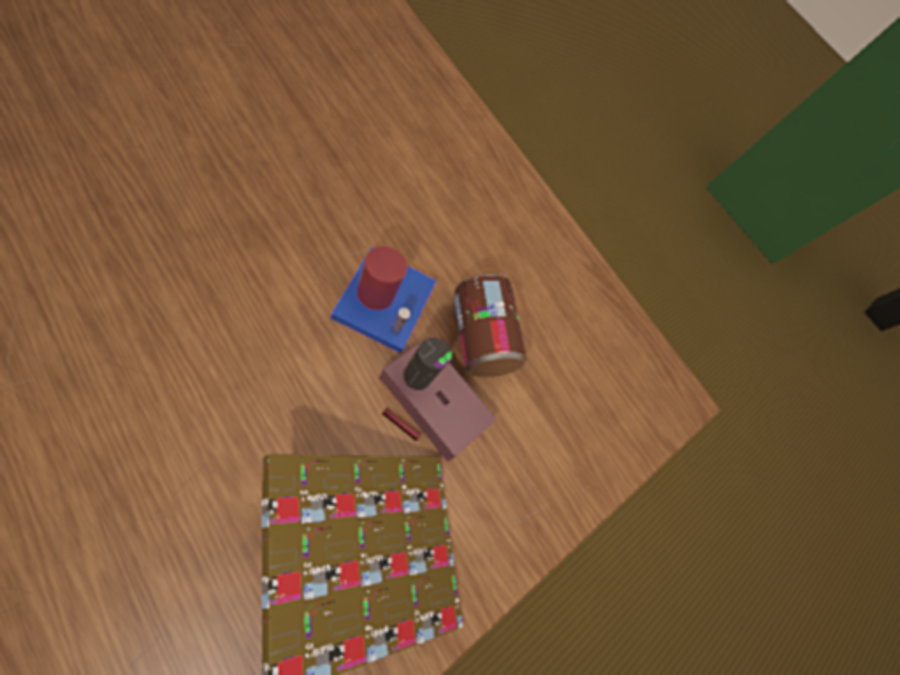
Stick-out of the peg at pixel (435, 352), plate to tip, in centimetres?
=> 7
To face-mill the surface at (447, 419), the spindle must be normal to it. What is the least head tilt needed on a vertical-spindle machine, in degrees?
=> 0
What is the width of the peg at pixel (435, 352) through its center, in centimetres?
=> 3
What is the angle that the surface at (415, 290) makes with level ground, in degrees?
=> 0
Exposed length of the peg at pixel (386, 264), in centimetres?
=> 7
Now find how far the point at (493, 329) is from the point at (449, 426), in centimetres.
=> 12
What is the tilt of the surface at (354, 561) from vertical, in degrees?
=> 61
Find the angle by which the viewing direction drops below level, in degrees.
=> 59
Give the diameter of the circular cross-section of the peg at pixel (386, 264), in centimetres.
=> 5
